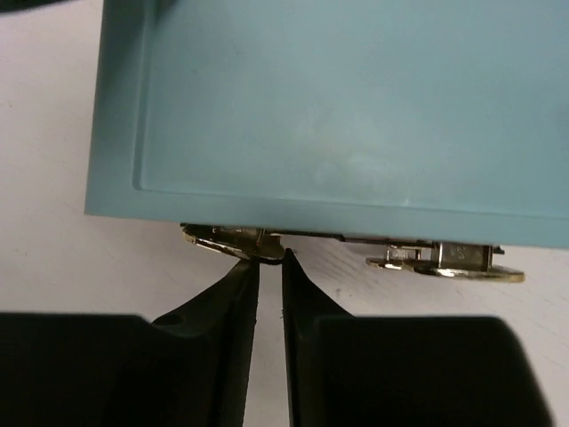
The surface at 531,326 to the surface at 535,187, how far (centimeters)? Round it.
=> about 19 centimeters
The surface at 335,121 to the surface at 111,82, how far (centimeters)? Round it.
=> about 7 centimeters
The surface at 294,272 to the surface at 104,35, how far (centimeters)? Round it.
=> about 9 centimeters
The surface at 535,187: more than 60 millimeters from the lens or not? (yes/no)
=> yes
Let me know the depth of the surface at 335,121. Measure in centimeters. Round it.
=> about 10 centimeters
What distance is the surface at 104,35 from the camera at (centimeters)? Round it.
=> about 10 centimeters
